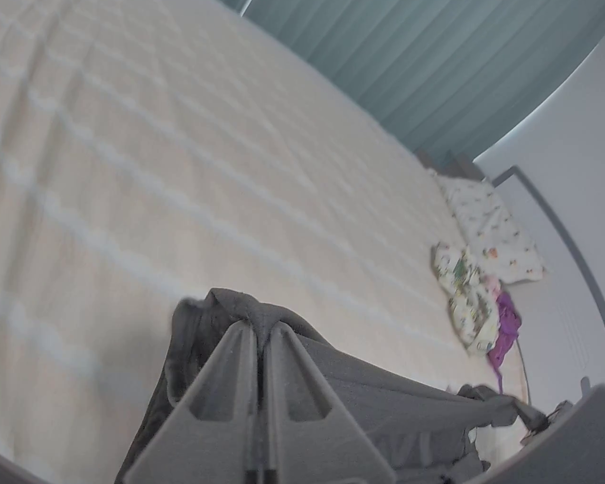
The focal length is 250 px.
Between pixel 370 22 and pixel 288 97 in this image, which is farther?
pixel 370 22

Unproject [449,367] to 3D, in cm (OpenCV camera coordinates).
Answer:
(27.8, 24.0, 41.9)

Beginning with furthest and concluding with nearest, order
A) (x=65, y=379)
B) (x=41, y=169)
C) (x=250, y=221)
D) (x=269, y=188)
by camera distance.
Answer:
(x=269, y=188) → (x=250, y=221) → (x=41, y=169) → (x=65, y=379)

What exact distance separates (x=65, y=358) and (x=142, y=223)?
0.377 feet

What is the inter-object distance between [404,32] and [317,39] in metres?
0.491

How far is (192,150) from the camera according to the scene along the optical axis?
0.244 meters

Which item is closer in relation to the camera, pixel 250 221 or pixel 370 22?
pixel 250 221

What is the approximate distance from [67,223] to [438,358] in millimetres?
539

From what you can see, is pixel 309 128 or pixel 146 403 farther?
pixel 309 128

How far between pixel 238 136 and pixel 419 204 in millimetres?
687

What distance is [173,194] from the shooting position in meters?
0.205

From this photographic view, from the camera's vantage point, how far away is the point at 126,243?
15.7 cm

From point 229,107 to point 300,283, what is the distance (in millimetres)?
282

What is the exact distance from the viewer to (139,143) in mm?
197

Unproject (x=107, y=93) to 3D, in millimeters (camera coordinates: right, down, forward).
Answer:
(-214, -160, 186)

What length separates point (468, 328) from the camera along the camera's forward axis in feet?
1.569

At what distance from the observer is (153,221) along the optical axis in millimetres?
180

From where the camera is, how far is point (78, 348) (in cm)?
10.9

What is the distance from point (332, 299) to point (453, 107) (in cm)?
167.1

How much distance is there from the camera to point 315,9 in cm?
94.8

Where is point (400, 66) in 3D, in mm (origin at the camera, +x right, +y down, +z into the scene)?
(605, -964, 1162)

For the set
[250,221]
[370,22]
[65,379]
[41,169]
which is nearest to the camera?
[65,379]

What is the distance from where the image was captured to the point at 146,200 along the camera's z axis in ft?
0.599
